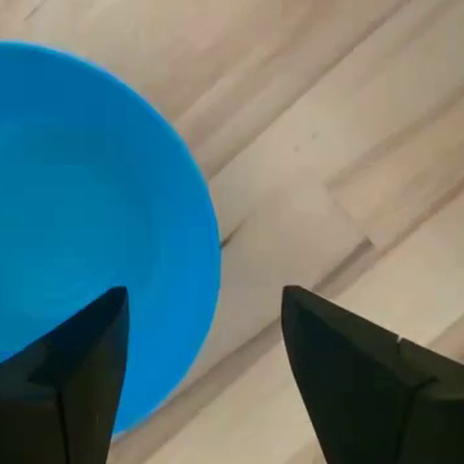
**From the gripper's perspective, how far above or below its aim is the bright blue mini bowl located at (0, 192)? Answer in a sentence.**
Aligning the fingers with the bright blue mini bowl, as seen in the wrist camera, takes a vertical move of 0.7 inches up.

**Forward gap along the approach axis between gripper tips and the bright blue mini bowl? Answer in a sentence.**
Projected onto the approach axis, the distance from the fingertips to the bright blue mini bowl comes to 2.1 inches.

**The bright blue mini bowl is to the right of the end effector, true?**
no

